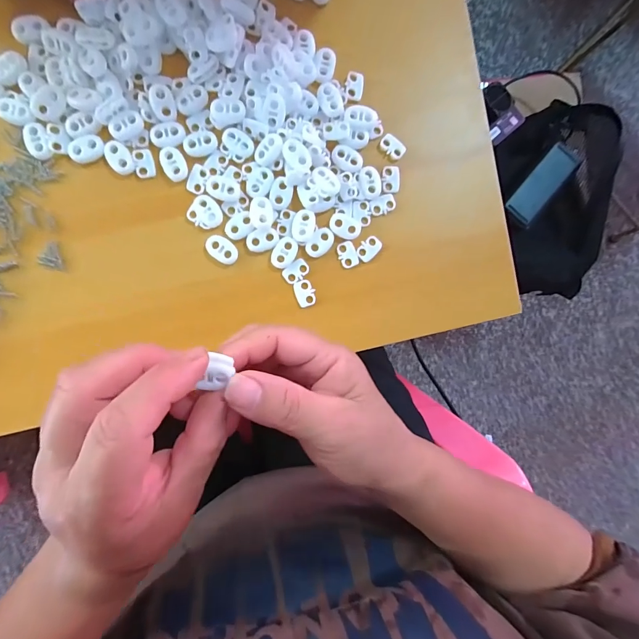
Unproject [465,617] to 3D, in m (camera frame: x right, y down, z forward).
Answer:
(0.078, 0.159, 0.193)

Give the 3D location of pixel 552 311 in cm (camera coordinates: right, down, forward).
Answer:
(55.1, -1.8, 85.4)

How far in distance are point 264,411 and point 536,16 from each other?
112.4cm

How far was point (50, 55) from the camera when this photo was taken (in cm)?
22.8

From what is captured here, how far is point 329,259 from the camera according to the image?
25.6 cm

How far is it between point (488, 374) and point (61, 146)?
86.8 cm

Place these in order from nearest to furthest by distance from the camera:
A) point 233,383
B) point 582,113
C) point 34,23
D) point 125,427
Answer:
point 125,427 < point 233,383 < point 34,23 < point 582,113

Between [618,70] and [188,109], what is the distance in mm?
1109

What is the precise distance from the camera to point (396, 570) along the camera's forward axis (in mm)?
258

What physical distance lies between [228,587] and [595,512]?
104.4 centimetres

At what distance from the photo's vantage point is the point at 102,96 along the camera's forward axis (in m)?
0.228

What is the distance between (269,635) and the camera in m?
0.201

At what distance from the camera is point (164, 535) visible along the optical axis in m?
0.164

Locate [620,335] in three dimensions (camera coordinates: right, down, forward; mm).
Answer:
(743, 39, 894)

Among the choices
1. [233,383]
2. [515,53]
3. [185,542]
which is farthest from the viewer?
[515,53]

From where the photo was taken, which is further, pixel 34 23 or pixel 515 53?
pixel 515 53

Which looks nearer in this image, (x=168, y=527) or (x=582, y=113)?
(x=168, y=527)

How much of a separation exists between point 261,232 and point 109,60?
0.467ft

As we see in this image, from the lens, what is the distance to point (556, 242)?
59.2cm

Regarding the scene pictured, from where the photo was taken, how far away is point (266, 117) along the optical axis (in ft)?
0.781

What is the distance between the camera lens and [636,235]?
890mm

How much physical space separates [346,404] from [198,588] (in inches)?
7.21
